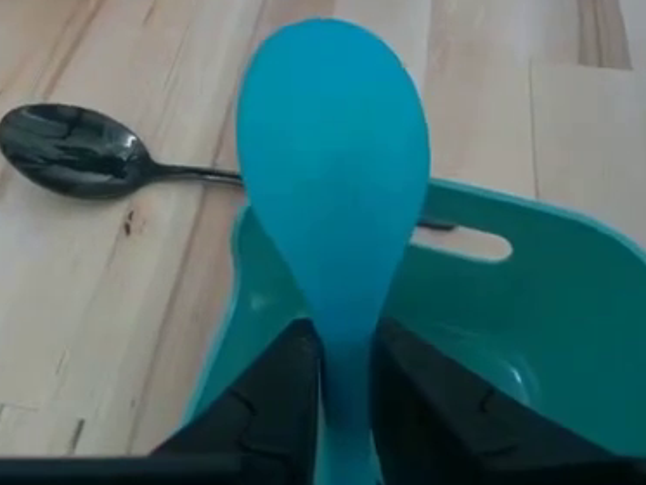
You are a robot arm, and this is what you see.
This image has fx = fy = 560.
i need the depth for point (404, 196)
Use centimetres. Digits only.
10.1

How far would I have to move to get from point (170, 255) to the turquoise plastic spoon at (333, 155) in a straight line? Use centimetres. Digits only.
11.1

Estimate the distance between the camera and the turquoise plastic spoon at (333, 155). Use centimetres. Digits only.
10.2

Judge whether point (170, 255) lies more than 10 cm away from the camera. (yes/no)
yes

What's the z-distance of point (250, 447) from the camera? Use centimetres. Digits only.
5.9

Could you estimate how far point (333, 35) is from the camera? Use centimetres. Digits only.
10.8

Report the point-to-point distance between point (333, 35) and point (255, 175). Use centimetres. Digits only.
3.2

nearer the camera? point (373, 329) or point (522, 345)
point (373, 329)

